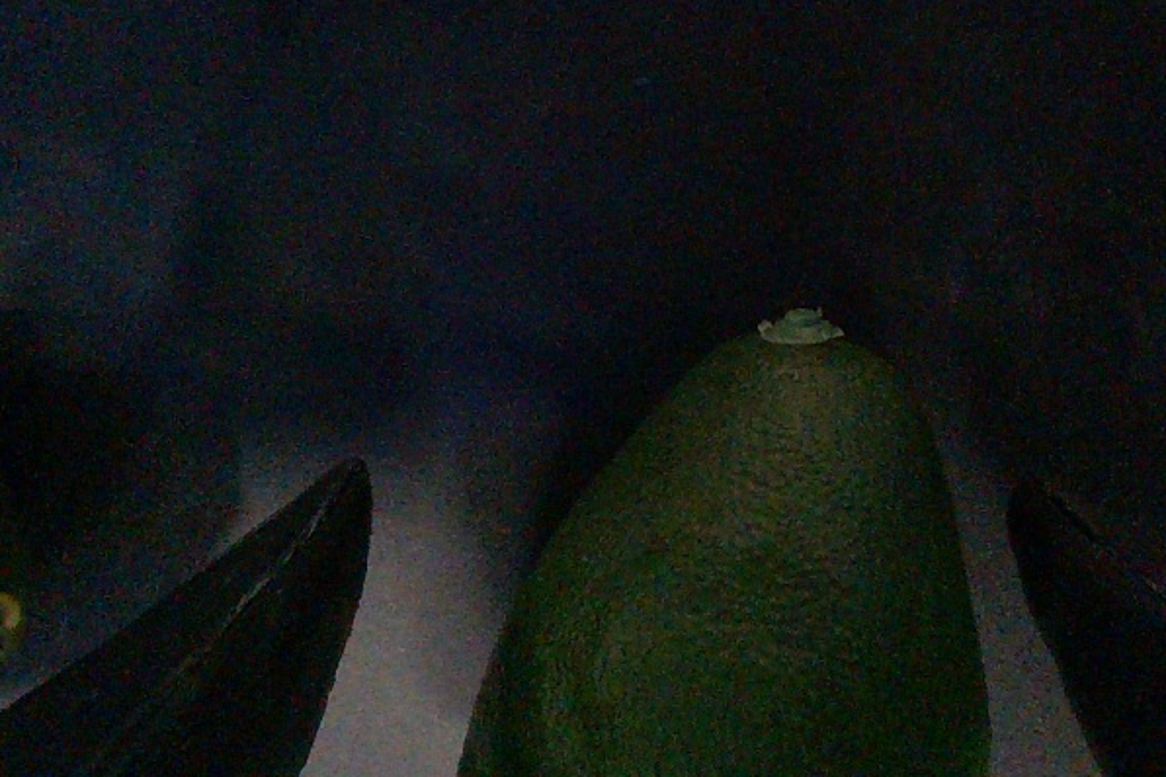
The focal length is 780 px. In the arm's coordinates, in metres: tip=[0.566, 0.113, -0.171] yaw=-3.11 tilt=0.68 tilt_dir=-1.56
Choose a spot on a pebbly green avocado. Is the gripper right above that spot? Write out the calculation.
Pebbly green avocado: pixel (752, 582)
Spot straight below the gripper: (686, 492)
Gap right in the image ≈ 0.003 m
Gap up in the image ≈ -0.006 m
Image right, in the arm's axes = (cos(yaw), sin(yaw)) = (cos(-3.11), sin(-3.11)) = (-1.000, -0.032)
Image up, in the arm's axes = (-sin(yaw), cos(yaw)) = (0.032, -1.000)
Move = gap right * image right + gap up * image up = 0.003 * (-1.000, -0.032) + (-0.006) * (0.032, -1.000) = (-0.003, 0.006) m
Target = tip + move = (0.566, 0.113) + (-0.003, 0.006) = (0.563, 0.119) m
Distance to move = sqrt((-0.003)^2 + 0.006^2) = 0.007 m
Lined up (within 0.02 m)? 0.007 < 0.02, so yes
